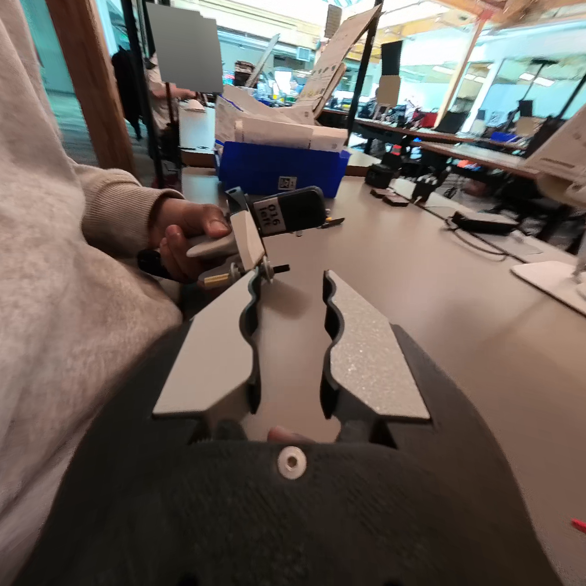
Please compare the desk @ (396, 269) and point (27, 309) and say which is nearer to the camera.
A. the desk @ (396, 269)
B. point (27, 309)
B

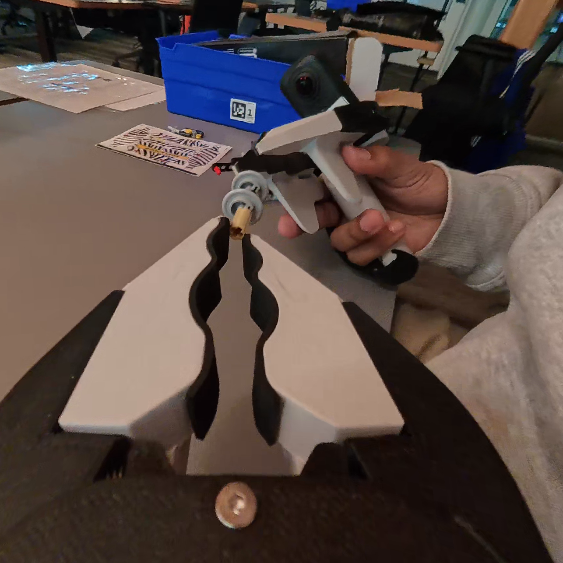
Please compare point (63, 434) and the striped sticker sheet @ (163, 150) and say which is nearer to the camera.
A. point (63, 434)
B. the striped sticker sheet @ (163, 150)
A

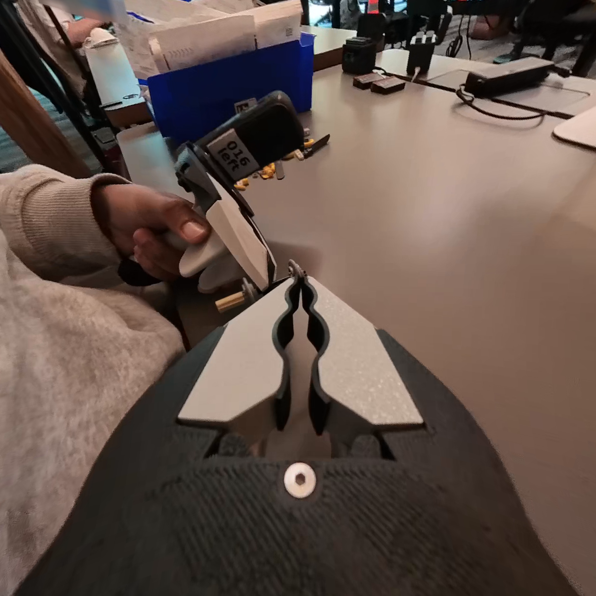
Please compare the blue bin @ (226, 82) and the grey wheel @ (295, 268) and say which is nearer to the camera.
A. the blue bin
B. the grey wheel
B

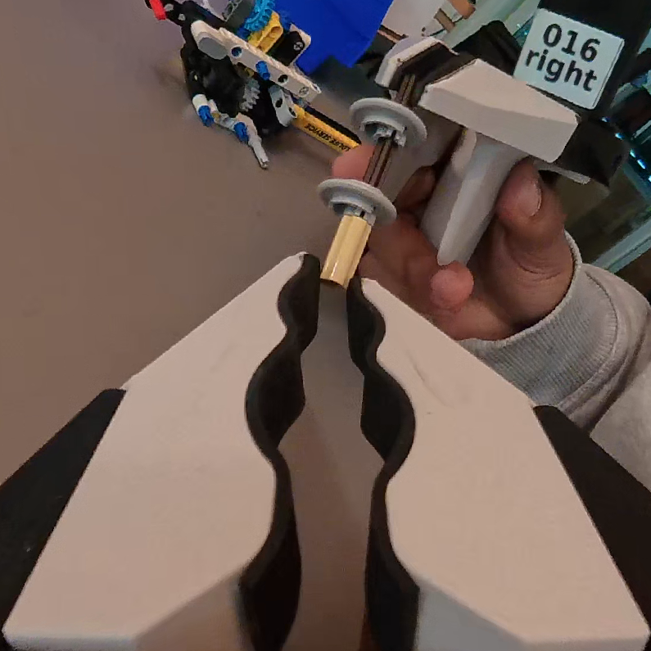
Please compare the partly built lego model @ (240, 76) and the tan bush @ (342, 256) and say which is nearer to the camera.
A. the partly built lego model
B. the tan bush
B

